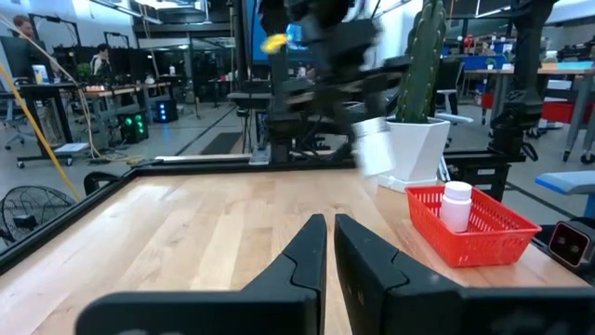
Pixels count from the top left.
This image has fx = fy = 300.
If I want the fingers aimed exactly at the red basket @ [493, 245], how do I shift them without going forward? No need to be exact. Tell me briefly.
Needs 227 millimeters right and 156 millimeters down to point at the red basket @ [493, 245].
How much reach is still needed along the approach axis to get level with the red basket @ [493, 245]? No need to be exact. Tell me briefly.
Looks like 218 millimeters.
